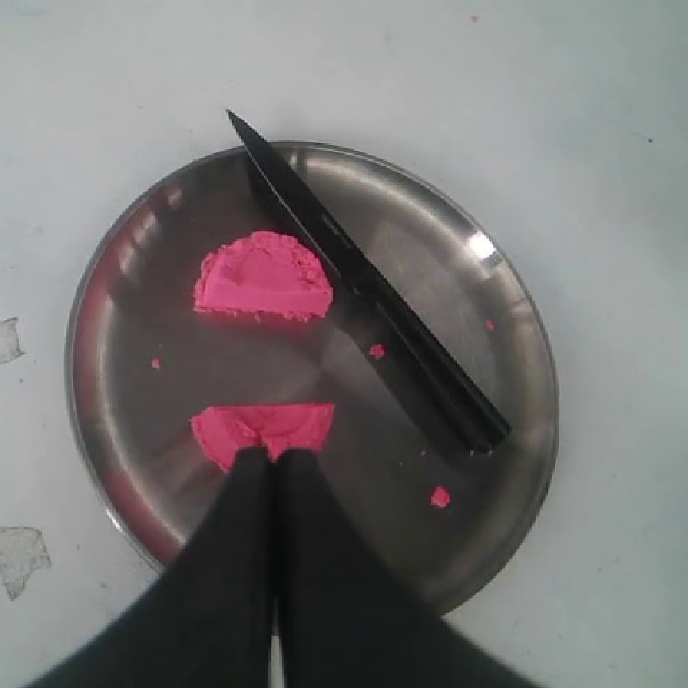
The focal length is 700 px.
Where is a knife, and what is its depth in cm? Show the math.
Location: (369, 294)
Opposite edges: (252, 126), (495, 445)
Apparent size = √((495 − 252)² + (445 − 126)²) = 401 px
Real size ≈ 22.2 cm
Depth = focal length × real size / apparent size = 700 × 22.2 / 401 = 38.8 cm
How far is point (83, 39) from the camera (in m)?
0.418
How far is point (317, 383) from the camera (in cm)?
37.2
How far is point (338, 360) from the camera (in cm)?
38.0
